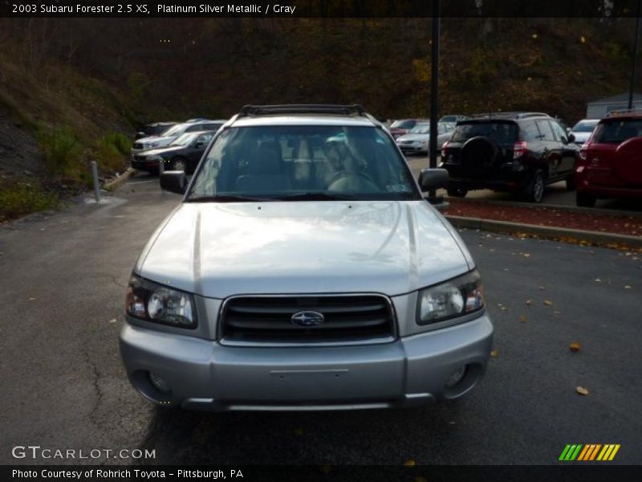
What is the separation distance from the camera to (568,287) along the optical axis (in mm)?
6043

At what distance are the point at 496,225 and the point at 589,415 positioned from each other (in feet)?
20.0

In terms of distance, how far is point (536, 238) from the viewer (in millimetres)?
8664

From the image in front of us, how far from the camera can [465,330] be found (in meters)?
2.94

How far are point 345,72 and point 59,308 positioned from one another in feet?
151

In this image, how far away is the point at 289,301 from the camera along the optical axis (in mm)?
2746

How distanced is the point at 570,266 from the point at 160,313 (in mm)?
5579

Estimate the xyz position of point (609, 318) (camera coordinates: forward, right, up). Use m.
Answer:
(5.09, 2.56, -0.69)

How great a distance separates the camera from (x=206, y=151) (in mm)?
4559

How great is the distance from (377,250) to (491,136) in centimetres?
902

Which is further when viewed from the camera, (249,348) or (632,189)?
(632,189)

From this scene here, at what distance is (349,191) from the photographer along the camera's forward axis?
13.5ft

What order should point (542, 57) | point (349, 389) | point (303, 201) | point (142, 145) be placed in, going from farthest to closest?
point (542, 57)
point (142, 145)
point (303, 201)
point (349, 389)

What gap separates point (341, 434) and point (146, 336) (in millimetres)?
1220

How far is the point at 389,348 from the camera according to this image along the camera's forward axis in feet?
8.97

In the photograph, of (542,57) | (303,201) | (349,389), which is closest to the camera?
(349,389)

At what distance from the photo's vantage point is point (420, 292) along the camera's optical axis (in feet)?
9.35

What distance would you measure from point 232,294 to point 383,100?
1770 inches

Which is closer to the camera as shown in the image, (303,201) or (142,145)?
(303,201)

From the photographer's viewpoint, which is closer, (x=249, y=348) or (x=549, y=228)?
(x=249, y=348)

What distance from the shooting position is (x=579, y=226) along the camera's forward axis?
8992 millimetres

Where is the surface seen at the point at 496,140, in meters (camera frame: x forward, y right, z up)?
(11.14, 3.41, 1.94)

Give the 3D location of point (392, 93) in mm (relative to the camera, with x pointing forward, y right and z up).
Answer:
(45812, 5739, 11767)
